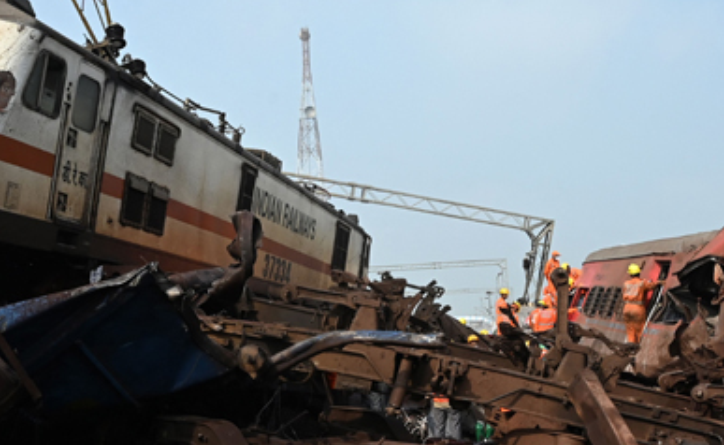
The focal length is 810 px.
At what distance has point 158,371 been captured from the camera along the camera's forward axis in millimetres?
5435

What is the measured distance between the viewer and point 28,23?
733cm

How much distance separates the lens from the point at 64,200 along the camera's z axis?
25.5 feet

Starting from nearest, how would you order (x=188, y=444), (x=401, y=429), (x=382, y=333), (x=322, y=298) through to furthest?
1. (x=188, y=444)
2. (x=382, y=333)
3. (x=401, y=429)
4. (x=322, y=298)

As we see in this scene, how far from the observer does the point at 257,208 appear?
12492mm

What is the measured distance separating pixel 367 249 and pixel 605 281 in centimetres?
600

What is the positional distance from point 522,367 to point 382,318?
1.66m

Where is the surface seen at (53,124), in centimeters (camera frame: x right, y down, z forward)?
(-291, -92, 760)

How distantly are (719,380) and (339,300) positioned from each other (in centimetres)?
414

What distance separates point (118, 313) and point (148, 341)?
0.36 metres

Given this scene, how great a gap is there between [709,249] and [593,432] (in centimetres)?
772

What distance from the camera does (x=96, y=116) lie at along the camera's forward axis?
326 inches

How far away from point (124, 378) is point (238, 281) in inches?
74.8

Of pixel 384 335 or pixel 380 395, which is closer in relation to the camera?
pixel 384 335

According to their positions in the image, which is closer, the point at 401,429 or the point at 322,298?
the point at 401,429

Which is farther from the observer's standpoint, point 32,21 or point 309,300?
point 309,300

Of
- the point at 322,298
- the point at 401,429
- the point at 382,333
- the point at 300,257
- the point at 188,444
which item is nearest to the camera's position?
the point at 188,444

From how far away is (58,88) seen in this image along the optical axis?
7.68 m

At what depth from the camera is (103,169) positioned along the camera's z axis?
839 centimetres

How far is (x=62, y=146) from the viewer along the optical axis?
775 centimetres

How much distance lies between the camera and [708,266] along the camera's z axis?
12589mm

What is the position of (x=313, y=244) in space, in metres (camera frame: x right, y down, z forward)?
(-0.95, 0.43, 15.80)

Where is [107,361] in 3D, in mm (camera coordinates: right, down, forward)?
(-1625, 892, 5121)
